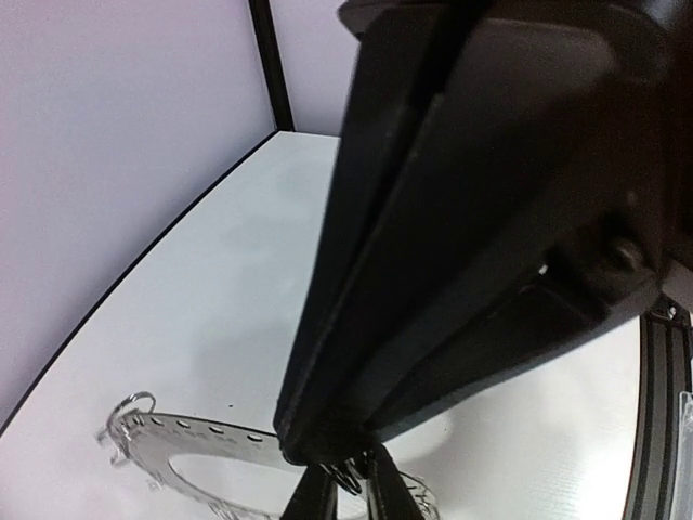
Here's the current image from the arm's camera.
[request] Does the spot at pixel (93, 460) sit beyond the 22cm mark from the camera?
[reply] Yep
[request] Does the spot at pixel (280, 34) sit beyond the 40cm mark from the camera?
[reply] Yep
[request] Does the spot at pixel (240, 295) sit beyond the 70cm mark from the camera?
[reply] Nope
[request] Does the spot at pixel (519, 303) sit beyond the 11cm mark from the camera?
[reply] Nope
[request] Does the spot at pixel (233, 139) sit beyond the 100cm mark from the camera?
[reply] Nope
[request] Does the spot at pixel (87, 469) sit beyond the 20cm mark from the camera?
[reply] Yep
